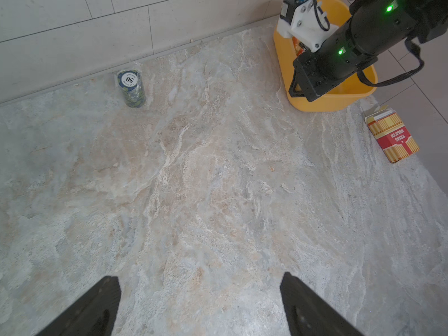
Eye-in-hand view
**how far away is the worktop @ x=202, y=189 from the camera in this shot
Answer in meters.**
Approximately 0.318 m.

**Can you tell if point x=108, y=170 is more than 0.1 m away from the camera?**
Yes.

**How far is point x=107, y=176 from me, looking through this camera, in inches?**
Maybe 11.2 in.

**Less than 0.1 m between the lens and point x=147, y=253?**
No.

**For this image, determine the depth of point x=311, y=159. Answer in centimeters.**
Looks like 39.7 cm.

